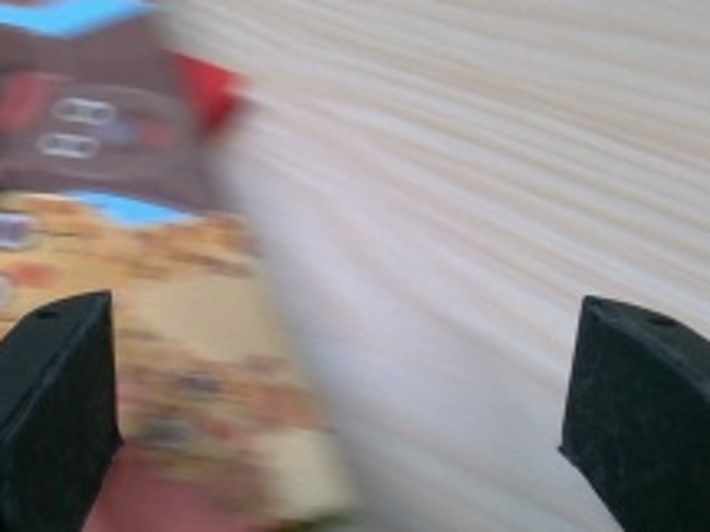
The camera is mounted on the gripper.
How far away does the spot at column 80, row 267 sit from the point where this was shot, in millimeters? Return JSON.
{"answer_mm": 118}
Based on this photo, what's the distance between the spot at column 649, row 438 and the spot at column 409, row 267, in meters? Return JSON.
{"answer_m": 0.082}
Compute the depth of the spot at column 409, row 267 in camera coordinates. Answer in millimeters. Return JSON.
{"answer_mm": 159}
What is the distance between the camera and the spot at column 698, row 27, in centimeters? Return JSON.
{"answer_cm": 20.9}
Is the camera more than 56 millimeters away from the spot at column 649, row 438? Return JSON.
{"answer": true}
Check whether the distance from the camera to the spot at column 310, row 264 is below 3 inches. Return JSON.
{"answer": false}
